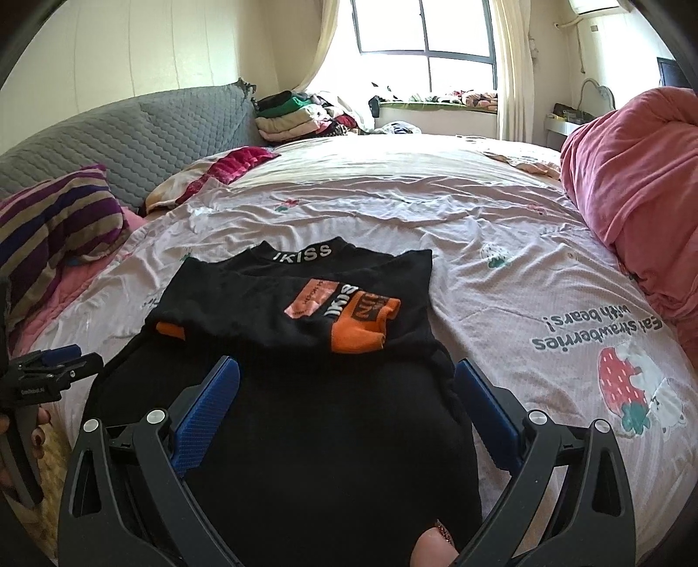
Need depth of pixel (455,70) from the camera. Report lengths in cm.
228.8 centimeters
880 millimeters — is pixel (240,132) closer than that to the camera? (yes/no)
no
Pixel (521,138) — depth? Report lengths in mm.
2046 millimeters
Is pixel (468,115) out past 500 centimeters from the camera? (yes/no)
no
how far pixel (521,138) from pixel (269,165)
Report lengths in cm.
257.6 centimeters
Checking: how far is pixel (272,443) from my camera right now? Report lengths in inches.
7.1 inches
